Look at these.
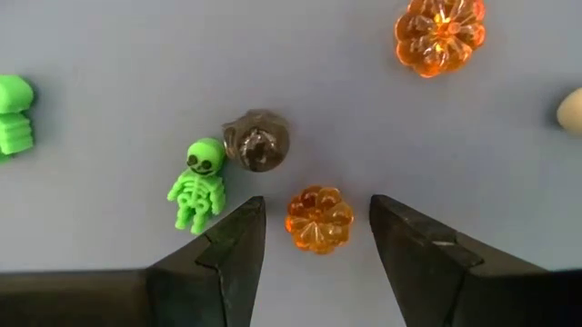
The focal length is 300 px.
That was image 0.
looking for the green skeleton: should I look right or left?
left
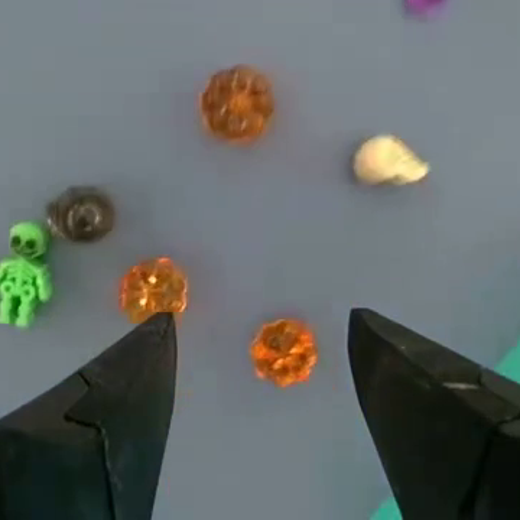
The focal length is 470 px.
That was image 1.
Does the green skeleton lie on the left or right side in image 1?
left
